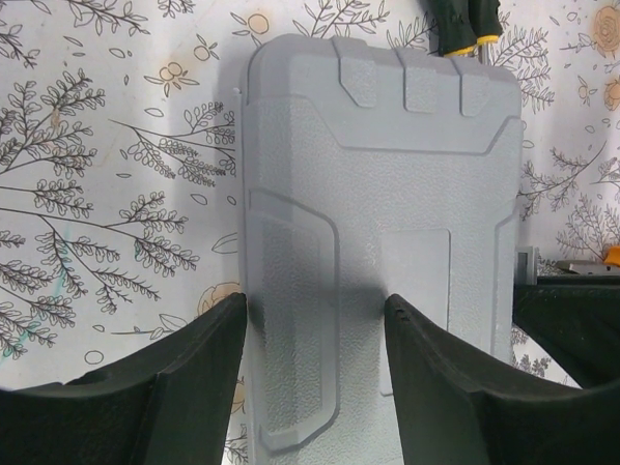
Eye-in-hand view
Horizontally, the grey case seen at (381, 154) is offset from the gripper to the right.
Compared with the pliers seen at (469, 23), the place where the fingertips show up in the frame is lower.
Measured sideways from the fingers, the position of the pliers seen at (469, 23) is 3 inches right.
